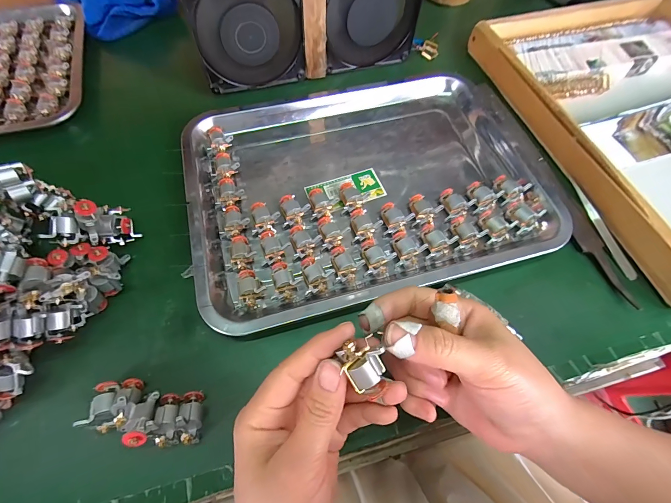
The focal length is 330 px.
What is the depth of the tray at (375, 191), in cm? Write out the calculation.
Opposite edges: (188, 271), (551, 173)
Real size ≈ 39.7 cm
Size in the image = √((551 − 188)² + (271 − 173)²) = 376 px
Depth = focal length × real size ÷ size in the image = 330 × 39.7 ÷ 376 = 34.8 cm
